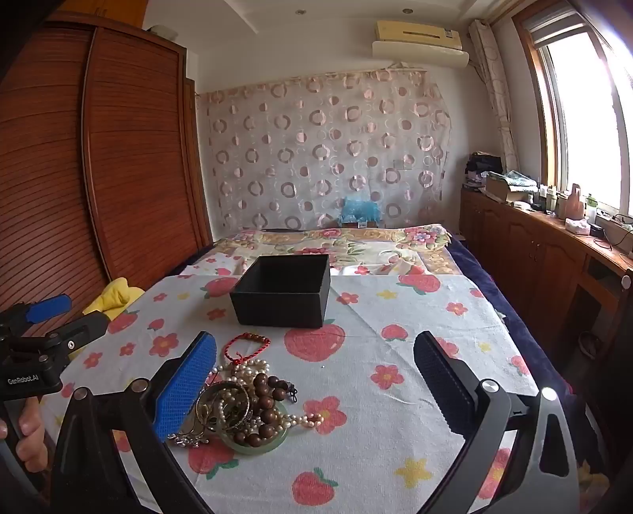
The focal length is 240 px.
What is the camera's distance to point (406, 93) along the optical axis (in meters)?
1.623

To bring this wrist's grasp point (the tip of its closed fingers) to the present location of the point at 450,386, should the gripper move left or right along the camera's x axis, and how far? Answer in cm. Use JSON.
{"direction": "right", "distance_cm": 4.5}

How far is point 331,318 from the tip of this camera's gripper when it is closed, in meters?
0.222

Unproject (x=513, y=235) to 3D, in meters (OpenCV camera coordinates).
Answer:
(1.276, -0.199, 1.176)

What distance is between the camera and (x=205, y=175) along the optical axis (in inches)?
85.60

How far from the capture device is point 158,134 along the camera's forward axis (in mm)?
945

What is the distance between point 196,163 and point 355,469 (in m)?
2.519

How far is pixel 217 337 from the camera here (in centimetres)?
32.2

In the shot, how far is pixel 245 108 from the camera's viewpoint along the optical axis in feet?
6.115

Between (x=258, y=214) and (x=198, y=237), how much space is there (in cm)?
95.8

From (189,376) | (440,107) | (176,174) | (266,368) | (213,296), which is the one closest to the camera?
(189,376)

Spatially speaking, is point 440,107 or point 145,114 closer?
point 145,114

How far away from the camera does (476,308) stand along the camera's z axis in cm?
31.6

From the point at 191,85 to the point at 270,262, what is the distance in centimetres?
242.8

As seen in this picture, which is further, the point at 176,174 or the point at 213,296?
the point at 176,174

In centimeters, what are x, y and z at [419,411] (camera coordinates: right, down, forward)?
(10.2, 14.1, 19.1)

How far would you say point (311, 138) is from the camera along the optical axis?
6.369ft

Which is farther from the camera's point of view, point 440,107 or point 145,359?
point 440,107

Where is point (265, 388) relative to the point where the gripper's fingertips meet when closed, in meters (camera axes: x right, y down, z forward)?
(-0.048, 0.079, 0.077)

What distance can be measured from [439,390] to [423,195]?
221.7 cm

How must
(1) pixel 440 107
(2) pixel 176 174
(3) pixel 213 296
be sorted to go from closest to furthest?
(3) pixel 213 296, (2) pixel 176 174, (1) pixel 440 107

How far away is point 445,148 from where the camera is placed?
1.760 metres

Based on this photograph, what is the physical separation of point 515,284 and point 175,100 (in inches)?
93.00

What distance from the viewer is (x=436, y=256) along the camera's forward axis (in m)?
1.134

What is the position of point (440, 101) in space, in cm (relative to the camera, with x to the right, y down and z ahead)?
(111.9, -147.3, 158.9)

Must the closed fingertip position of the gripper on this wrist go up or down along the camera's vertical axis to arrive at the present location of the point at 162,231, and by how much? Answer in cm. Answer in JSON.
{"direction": "up", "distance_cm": 22.0}

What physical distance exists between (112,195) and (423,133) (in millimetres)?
2242
